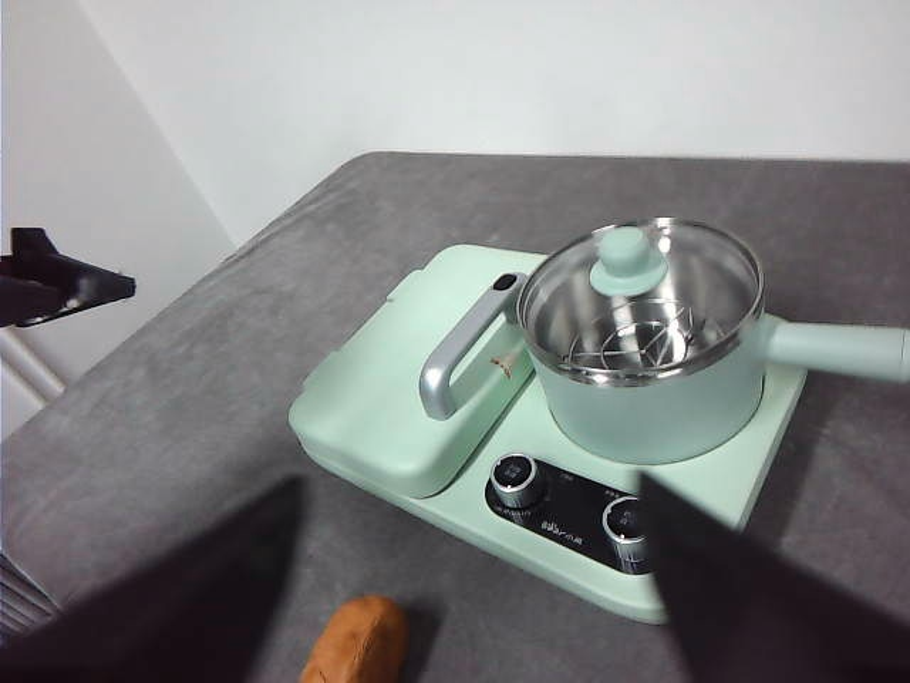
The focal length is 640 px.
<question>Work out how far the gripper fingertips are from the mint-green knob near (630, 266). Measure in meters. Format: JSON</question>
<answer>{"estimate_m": 0.306}</answer>
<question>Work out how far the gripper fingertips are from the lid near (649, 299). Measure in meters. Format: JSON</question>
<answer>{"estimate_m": 0.327}</answer>
